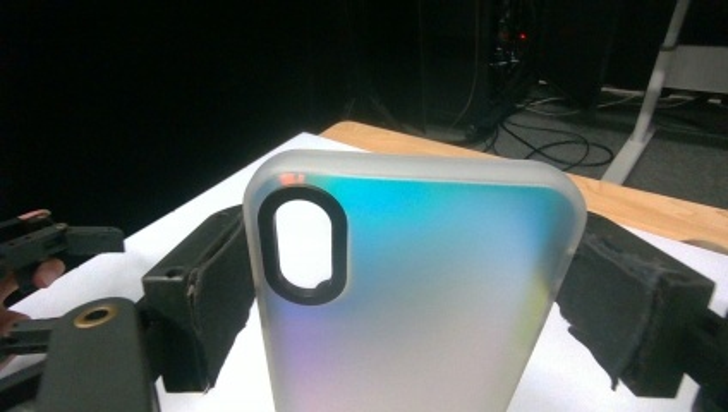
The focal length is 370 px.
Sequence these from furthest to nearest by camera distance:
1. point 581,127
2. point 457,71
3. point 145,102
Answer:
point 581,127
point 457,71
point 145,102

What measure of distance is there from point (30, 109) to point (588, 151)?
70.72 inches

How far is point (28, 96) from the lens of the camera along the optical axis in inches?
29.63

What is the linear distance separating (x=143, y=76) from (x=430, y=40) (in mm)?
976

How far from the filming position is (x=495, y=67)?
5.292 feet

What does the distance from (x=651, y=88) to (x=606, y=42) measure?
0.766 feet

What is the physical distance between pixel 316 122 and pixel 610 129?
4.227 feet

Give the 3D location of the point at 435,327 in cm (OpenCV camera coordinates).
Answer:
(1.7, 2.9, 8.7)

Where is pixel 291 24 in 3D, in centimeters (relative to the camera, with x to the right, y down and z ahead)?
(-25.3, -63.3, 130.3)

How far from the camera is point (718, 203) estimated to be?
1.215 metres

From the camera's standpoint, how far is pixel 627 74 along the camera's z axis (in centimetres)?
178.3

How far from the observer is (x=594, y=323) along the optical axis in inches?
3.07

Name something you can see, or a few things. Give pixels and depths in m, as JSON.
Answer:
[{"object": "case", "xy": [430, 301], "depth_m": 0.084}]

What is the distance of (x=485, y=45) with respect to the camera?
1402mm

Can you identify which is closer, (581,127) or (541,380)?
(541,380)

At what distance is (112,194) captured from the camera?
93.5 cm

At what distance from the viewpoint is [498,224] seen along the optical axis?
74 millimetres

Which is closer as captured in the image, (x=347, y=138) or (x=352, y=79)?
(x=347, y=138)
